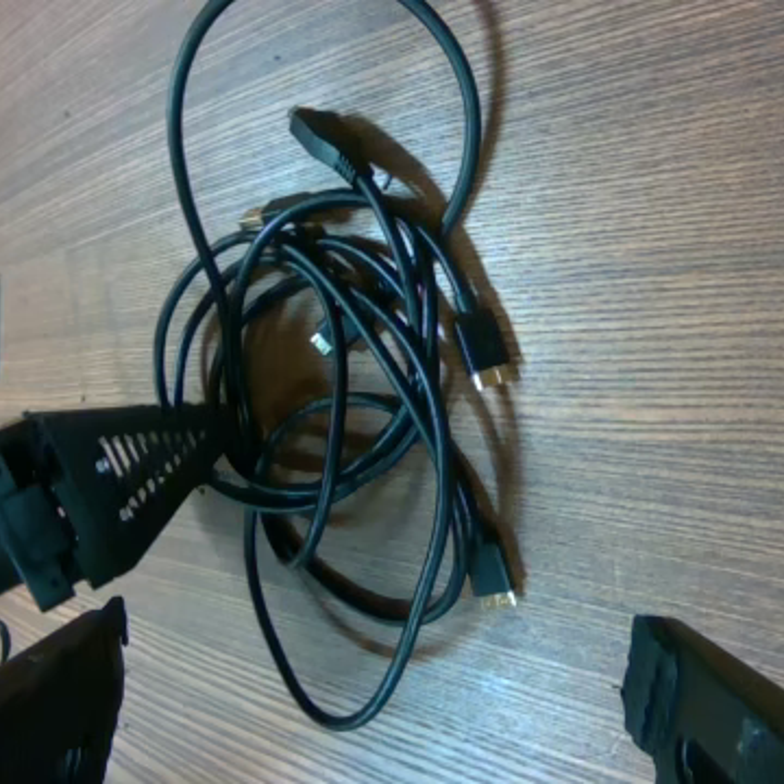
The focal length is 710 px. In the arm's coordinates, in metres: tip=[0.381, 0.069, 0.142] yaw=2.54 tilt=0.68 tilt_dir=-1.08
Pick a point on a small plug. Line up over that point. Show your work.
Small plug: pixel (486, 358)
Where the gripper would land: (676, 450)
Gap right in the image ≈ -0.064 m
Gap up in the image ≈ 0.025 m
Image right, in the arm's axes = (cos(yaw), sin(yaw)) = (cos(2.54), sin(2.54)) = (-0.824, 0.566)
Image up, in the arm's axes = (-sin(yaw), cos(yaw)) = (-0.566, -0.824)
Move = gap right × image right + gap up × image up = -0.064 × (-0.824, 0.566) + 0.025 × (-0.566, -0.824) = (0.039, -0.057) m
New position = tip + move = (0.381, 0.069) + (0.039, -0.057) = (0.420, 0.012) m
Length of the move = √(0.039² + (-0.057)²) = 0.069 m
Lined up to begin with (within 0.02 m)? 0.069 ≥ 0.02, so no
